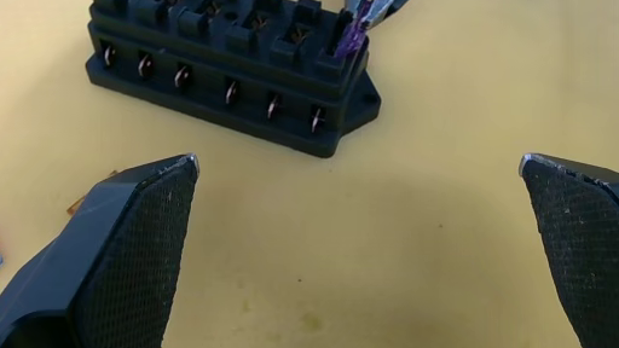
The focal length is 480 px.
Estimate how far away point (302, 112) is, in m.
0.163
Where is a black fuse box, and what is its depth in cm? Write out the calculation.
Position in the image: (237, 58)
Edges: (90, 6), (378, 98)
Apparent size = √((378 - 90)² + (98 - 6)²) = 302 px
True size ≈ 10.7 cm
Distance = focal length · true size / apparent size = 480 · 10.7 / 302 = 17.0 cm
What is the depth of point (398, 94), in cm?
18.4
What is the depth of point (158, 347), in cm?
8.0
